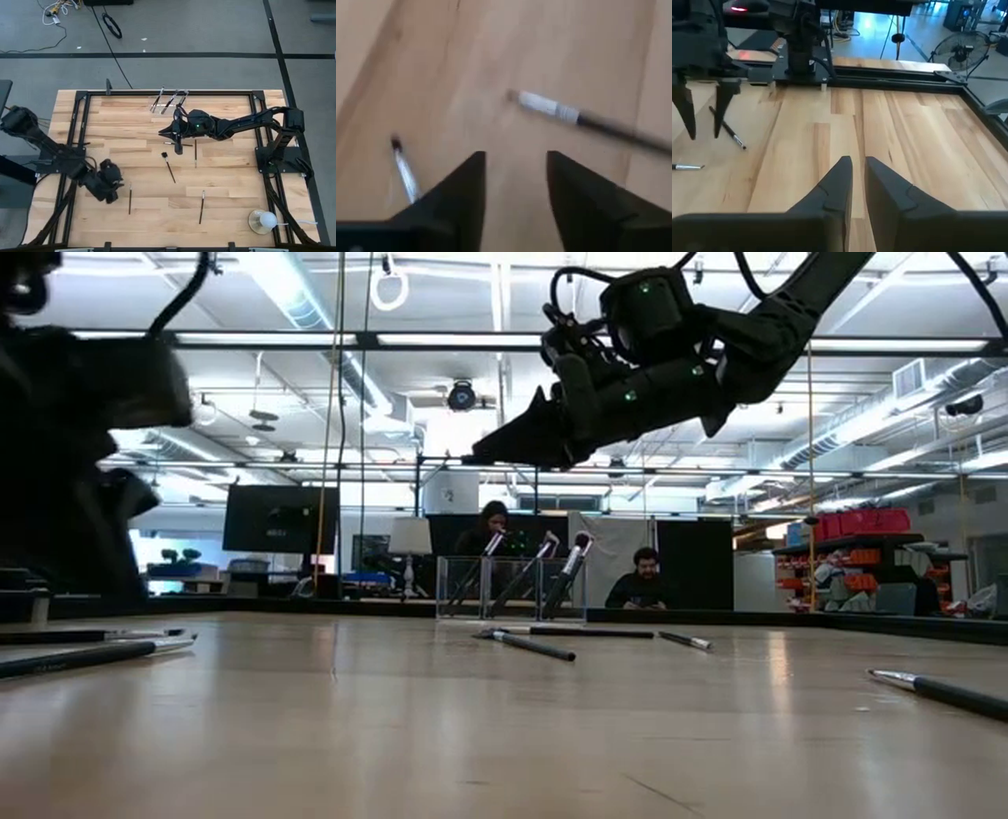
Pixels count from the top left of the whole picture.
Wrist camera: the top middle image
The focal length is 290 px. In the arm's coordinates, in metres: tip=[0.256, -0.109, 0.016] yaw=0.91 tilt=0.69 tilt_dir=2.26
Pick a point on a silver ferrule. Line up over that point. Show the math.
Silver ferrule: pixel (540, 103)
Going straight down, the gripper lands at: (504, 175)
Error right in the picture ≈ 0.019 m
Error up in the picture ≈ 0.036 m
Picture right, in the arm's axes = (cos(yaw), sin(yaw)) = (cos(0.91), sin(0.91)) = (0.614, 0.790)
Picture up, in the arm's axes = (-sin(yaw), cos(yaw)) = (-0.790, 0.614)
Move = error right × picture right + error up × picture up = 0.019 × (0.614, 0.790) + 0.036 × (-0.790, 0.614) = (-0.017, 0.037) m
New position = tip + move = (0.256, -0.109) + (-0.017, 0.037) = (0.239, -0.072) m
Length of the move = √((-0.017)² + 0.037²) = 0.041 m
Lined up already (within 0.02 m)? 0.041 ≥ 0.02, so no
